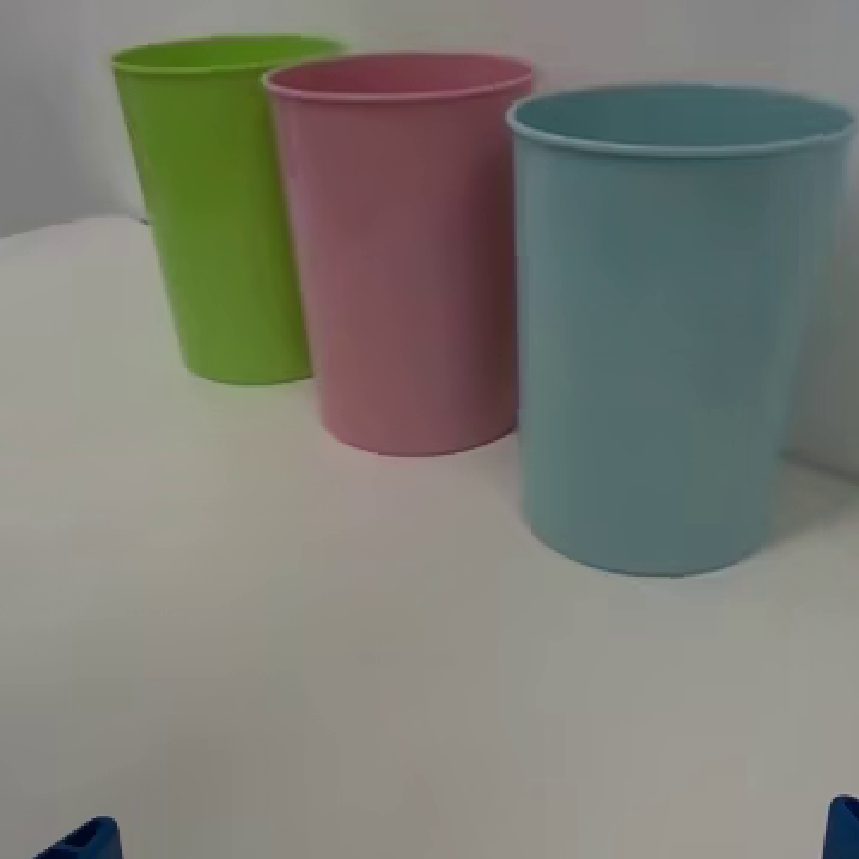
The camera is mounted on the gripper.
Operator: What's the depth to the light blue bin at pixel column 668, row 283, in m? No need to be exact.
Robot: 0.42 m
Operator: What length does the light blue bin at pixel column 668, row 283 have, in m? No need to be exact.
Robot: 0.27 m
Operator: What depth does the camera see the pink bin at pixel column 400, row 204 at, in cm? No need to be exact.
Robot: 53 cm
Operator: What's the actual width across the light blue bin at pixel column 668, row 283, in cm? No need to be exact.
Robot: 14 cm
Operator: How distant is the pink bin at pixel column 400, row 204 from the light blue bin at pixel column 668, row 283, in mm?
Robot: 187 mm
